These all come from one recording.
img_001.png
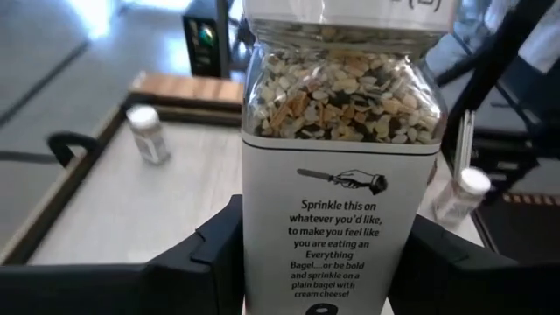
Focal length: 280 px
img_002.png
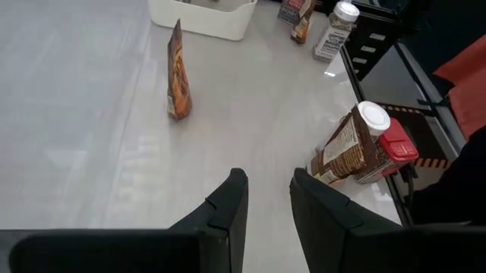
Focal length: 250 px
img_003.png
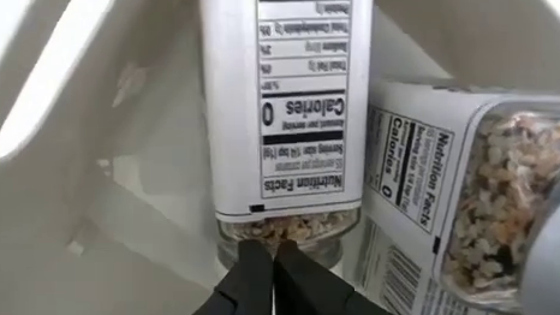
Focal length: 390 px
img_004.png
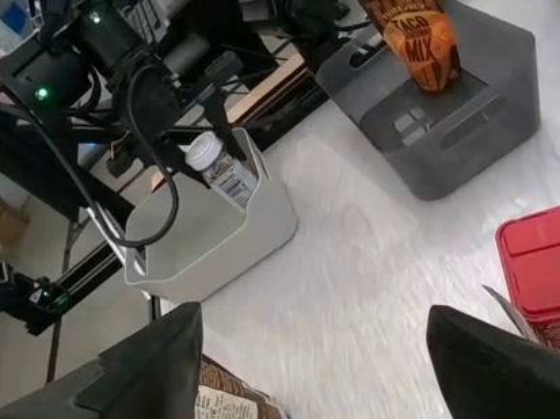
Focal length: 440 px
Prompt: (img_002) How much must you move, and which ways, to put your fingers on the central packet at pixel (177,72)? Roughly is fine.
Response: Left by 9 cm; up by 3 cm; forward by 21 cm

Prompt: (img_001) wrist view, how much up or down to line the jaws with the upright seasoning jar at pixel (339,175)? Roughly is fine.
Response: Up by 3 cm

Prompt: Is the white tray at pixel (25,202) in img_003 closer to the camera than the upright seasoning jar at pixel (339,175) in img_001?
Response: No

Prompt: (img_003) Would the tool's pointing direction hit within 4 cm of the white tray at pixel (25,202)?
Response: No

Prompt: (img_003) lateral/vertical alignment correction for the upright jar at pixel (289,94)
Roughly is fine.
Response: Right by 0 cm; up by 5 cm

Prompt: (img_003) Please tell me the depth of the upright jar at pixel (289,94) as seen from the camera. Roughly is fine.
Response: 9 cm

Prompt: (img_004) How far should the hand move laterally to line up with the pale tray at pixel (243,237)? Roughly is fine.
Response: Left by 5 cm

